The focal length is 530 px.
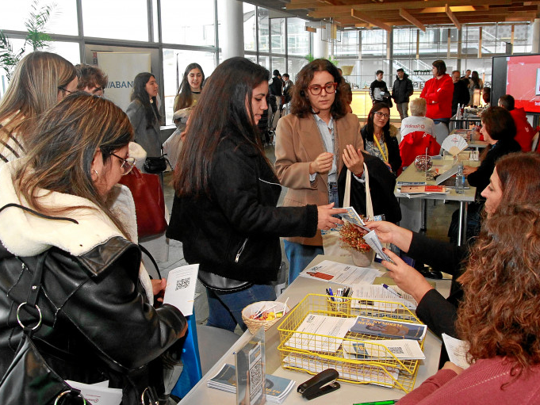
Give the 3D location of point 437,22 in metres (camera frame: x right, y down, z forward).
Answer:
(4.67, -5.02, 14.48)

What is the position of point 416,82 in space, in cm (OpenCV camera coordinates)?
(597, -487, 2112)

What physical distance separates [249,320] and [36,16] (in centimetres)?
649

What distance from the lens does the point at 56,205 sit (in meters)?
1.22

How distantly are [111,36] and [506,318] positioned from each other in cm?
966

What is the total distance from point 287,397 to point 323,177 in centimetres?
164

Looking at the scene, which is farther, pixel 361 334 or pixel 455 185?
pixel 455 185

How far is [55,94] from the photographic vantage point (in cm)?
216

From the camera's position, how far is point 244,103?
6.63 feet

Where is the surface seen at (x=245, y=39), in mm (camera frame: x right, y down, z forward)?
(-704, -4747, 15343)

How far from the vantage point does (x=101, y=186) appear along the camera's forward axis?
55.7 inches

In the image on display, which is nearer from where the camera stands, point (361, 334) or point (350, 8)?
point (361, 334)

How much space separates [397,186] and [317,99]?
5.95 ft

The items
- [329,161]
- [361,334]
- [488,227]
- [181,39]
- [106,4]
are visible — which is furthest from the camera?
[181,39]

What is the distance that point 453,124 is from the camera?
40.1 feet

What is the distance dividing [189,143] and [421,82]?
20.6 m

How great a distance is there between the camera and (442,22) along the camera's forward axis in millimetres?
14568

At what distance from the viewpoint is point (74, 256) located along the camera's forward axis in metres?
1.13

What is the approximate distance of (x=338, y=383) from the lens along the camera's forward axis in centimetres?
143

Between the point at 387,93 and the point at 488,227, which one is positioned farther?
the point at 387,93

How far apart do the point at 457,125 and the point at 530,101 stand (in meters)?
4.96

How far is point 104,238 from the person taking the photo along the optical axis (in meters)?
1.16

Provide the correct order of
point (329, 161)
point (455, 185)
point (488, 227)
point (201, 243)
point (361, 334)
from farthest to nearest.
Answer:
point (455, 185) > point (329, 161) > point (201, 243) > point (361, 334) > point (488, 227)
